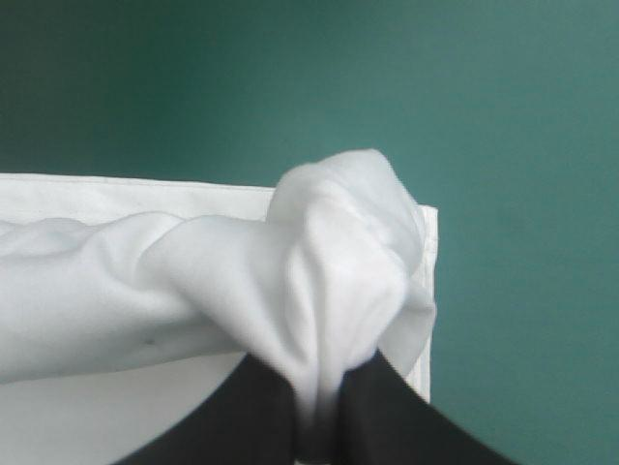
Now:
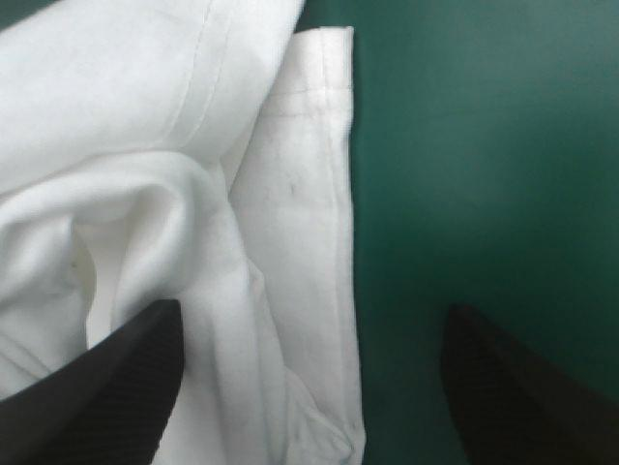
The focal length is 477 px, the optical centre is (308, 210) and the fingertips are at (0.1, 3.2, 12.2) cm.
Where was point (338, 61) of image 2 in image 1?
[433, 225]
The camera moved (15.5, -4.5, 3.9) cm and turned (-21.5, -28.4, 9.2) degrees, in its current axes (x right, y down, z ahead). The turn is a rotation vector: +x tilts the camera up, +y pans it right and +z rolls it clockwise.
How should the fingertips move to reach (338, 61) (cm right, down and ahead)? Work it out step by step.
Same point in image 1: (433, 225)
Lens distortion: small
Without the rotation = (433, 225) rotated by (21.5, 28.4, -9.2) degrees = (767, -48)
Parallax in x = 767 − 338 = 429 px
Pixels from centre = 767 − 308 = 459 px
Depth = (focal length × move right − pixels from centre × move ahead) ÷ parallax = (477 × 15.5 − 459 × 3.9) ÷ 429 = (7393.5 − 1790.1) ÷ 429 = 5603.4 ÷ 429 = 13.1 cm
Right of the camera = (x − centre x) × depth ÷ focal length = (338 − 308) × 13.1 ÷ 477 = 0.8 cm
Down from the camera = (y − centre y) × depth ÷ focal length = (61 − 210) × 13.1 ÷ 477 = -4.1 cm
From the fingertips = (right, down, depth) − fingertips = (0.8, -4.1, 13.1) − (0.1, 3.2, 12.2) = (0.7, -7.3, 0.9) cm
Between the fingers? no
